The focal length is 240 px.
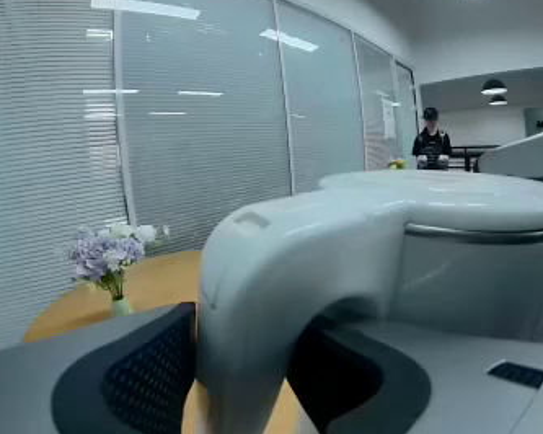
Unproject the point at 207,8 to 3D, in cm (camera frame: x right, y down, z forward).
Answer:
(-32.5, -116.6, 106.0)

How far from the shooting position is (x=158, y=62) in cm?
96.3

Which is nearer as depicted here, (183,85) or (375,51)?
(183,85)

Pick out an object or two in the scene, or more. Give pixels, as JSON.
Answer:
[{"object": "handle", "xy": [256, 291]}]

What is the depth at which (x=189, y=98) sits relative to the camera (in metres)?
1.11

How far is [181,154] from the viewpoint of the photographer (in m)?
1.13

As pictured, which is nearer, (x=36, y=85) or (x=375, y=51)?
(x=36, y=85)

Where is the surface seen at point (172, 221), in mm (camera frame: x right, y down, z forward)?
(-491, 28, 1159)

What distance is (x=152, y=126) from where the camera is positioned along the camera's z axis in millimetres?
1011

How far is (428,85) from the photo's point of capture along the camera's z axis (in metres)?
3.37

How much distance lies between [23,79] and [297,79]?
1.61 meters

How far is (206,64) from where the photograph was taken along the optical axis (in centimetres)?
112.8

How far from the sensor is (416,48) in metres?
3.19

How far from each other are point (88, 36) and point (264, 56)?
1.04 metres

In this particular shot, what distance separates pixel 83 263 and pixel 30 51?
0.99 metres

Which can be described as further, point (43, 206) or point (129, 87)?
point (129, 87)

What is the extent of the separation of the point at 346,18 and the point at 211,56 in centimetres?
171.4

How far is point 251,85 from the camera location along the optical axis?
1.34m
